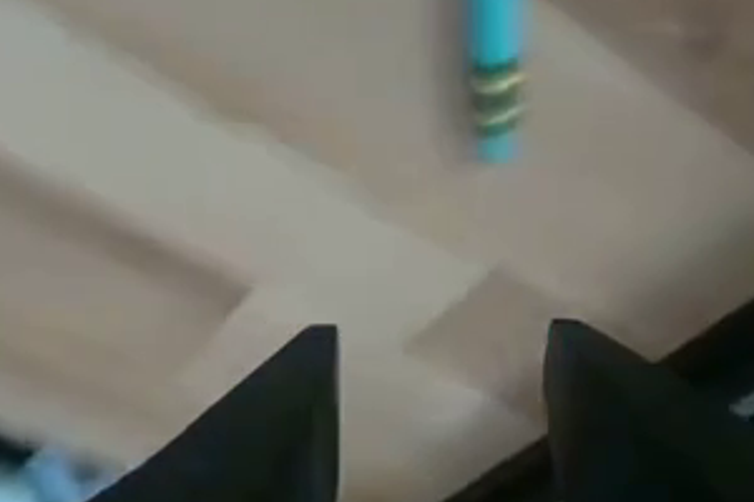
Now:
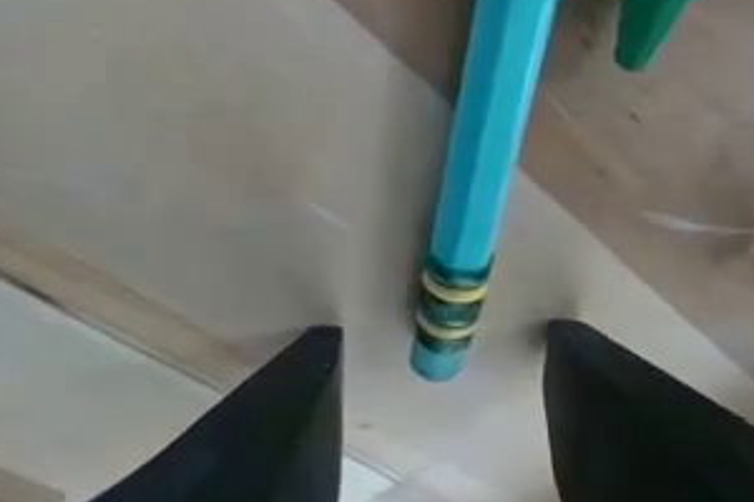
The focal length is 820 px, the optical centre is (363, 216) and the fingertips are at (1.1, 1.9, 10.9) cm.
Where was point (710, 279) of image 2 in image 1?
[697, 72]
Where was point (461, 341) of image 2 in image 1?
[508, 123]
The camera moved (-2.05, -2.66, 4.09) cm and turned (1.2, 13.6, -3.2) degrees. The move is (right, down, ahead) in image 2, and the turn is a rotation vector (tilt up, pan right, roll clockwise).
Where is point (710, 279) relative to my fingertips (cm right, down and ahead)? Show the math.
Same point in image 1: (697, 72)
Lens distortion: small
With the camera's turn undone = (697, 72) rotated by (-1.2, -13.6, 3.2) degrees = (492, 111)
Shift in x = 492 - 710 = -218 px
Pixels from centre = 492 - 363 = 129 px
Depth = (focal length · move right - pixels from centre · move ahead) / shift = (820 · (-2.05) - 129 · 4.09) / (-218) = (-1681 - 527.61) / (-218) = -2208.61 / (-218) = 10.1 cm
Right of the camera = (x - centre x) · depth / focal length = (710 - 363) · 10.1 / 820 = 4.3 cm
Down from the camera = (y - centre y) · depth / focal length = (279 - 216) · 10.1 / 820 = 0.8 cm
From the fingertips = (right, down, depth) - fingertips = (4.3, 0.8, 10.1) - (1.1, 1.9, 10.9) = (3.2, -1.1, -0.8) cm
If I closed now, would that point be between the fingertips? maybe
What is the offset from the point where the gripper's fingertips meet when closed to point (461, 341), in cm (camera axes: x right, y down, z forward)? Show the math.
Same point in image 1: (508, 123)
Lens distortion: small
With the camera's turn undone = (508, 123) rotated by (-1.2, -13.6, 3.2) degrees = (316, 144)
Shift in y = 144 - 341 = -197 px
Pixels from centre = 144 - 216 = -72 px
Depth = (focal length · move down - pixels from centre · move ahead) / shift = (820 · (-2.66) - (-72) · 4.09) / (-197) = (-2181.2 - (-294.48)) / (-197) = -1886.72 / (-197) = 9.6 cm
Right of the camera = (x - centre x) · depth / focal length = (461 - 363) · 9.6 / 820 = 1.1 cm
Down from the camera = (y - centre y) · depth / focal length = (341 - 216) · 9.6 / 820 = 1.5 cm
From the fingertips = (right, down, depth) - fingertips = (1.1, 1.5, 9.6) - (1.1, 1.9, 10.9) = (0.0, -0.4, -1.3) cm
If I closed now, would that point be between the fingertips? yes
